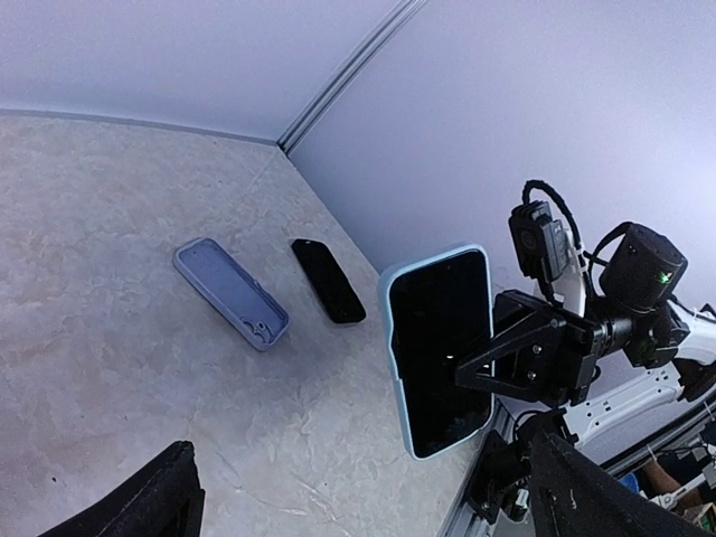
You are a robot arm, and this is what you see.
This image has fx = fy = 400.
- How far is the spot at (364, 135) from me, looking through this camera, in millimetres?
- About 816 millimetres
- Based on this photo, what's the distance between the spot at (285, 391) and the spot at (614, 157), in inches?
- About 26 inches
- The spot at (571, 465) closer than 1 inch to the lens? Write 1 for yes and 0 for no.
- 0
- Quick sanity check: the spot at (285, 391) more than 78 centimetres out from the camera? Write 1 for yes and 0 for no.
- 0
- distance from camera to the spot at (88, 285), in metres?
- About 0.31 metres
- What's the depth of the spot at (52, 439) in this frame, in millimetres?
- About 206 millimetres
